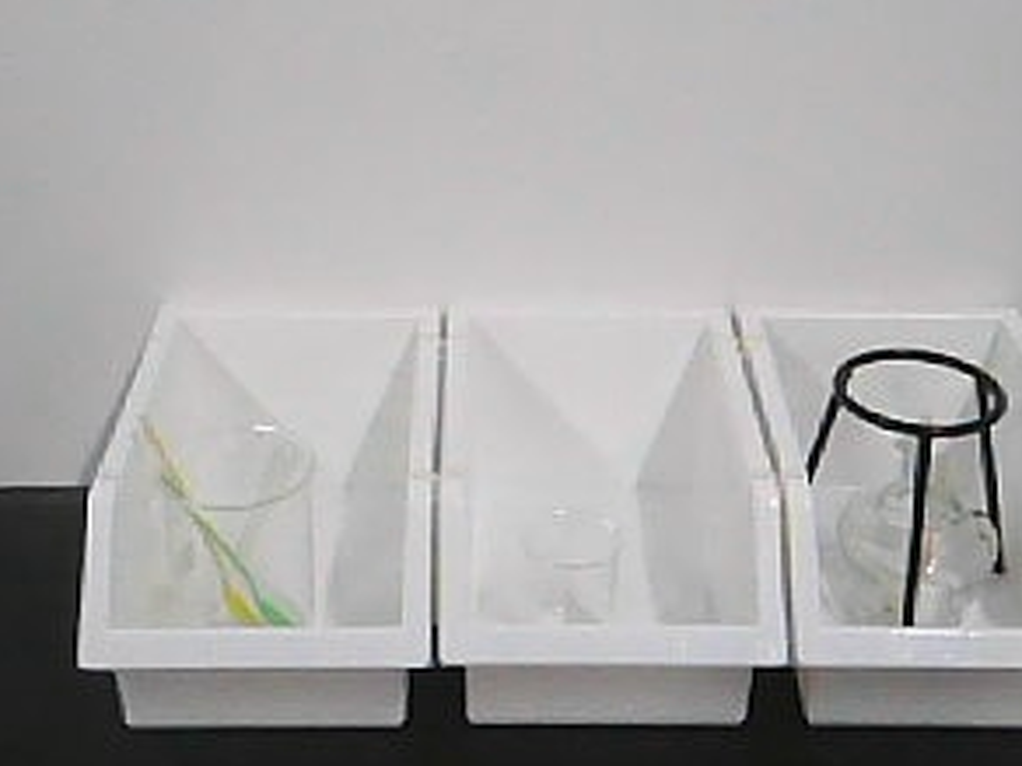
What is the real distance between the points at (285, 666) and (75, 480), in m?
0.27
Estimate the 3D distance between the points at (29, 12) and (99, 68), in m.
0.04
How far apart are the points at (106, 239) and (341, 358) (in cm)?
14.1
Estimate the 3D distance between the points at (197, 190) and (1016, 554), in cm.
47.0
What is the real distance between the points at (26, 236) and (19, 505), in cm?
15.6
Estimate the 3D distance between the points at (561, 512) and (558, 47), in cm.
26.3
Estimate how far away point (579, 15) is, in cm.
87.9
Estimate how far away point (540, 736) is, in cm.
79.8
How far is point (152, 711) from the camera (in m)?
0.79
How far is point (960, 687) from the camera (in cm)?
78.7
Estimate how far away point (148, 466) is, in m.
0.82
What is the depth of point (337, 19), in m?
0.88
